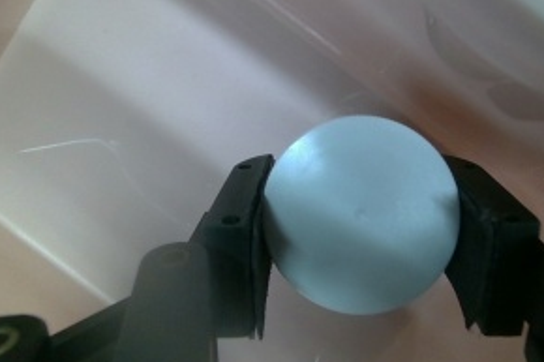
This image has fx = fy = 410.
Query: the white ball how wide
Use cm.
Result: 4.1 cm
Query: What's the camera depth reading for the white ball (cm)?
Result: 8.4 cm
